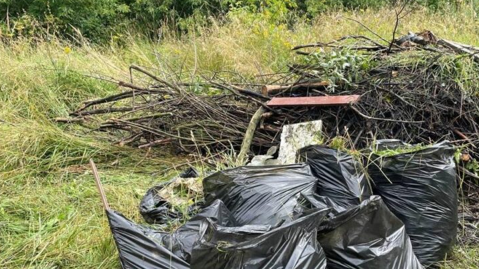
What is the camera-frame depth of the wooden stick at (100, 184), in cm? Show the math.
Edges: (90, 158), (107, 210)
Actual span parallel to the image plane ~ 25.5 cm
Span in the image = sqrt((107 - 90)**2 + (210 - 158)**2) = 55 px
Focal length ~ 480 px
Distance from the camera = focal length * actual span / span in the image = 480 * 25.5 / 55 = 222.5 cm
